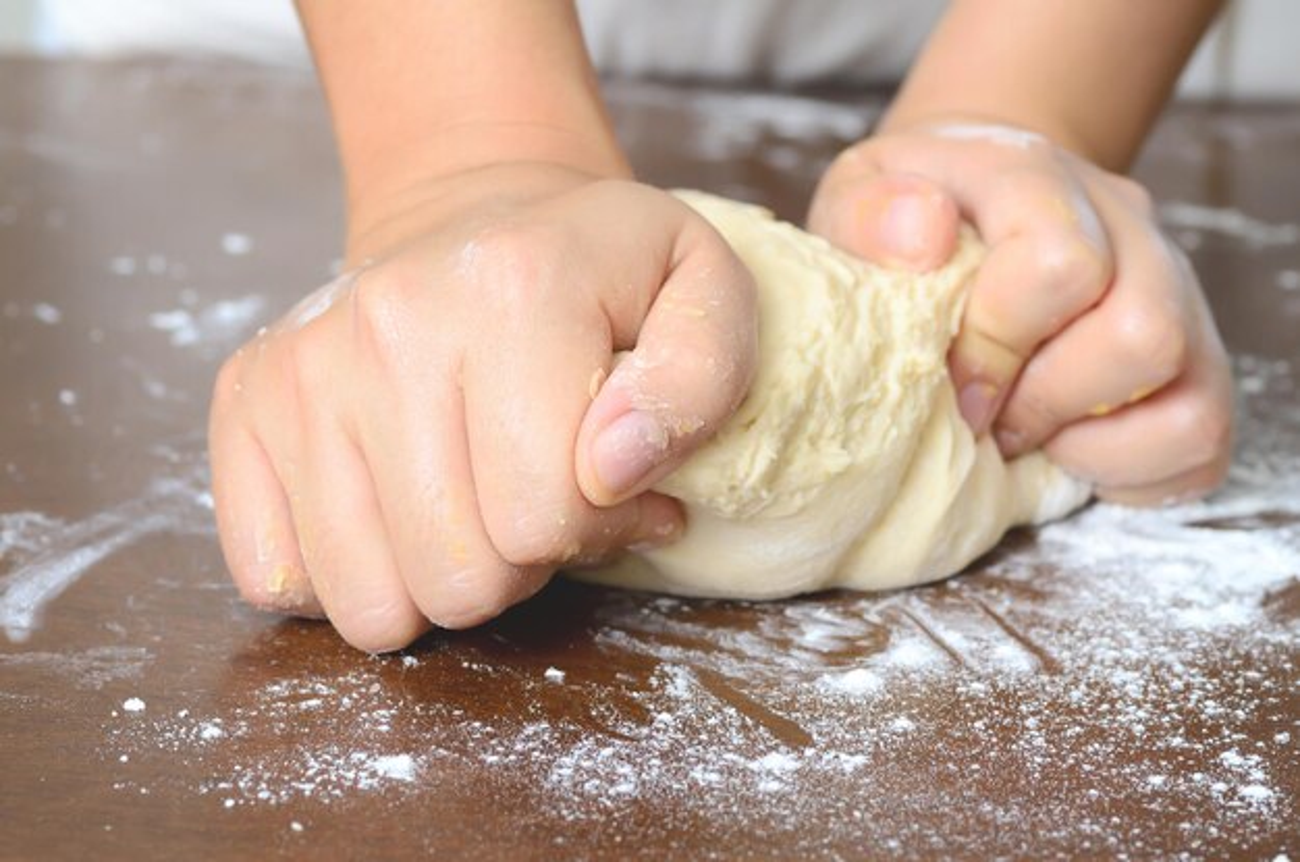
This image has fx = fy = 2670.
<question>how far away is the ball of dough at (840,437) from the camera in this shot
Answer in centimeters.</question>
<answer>52.9</answer>
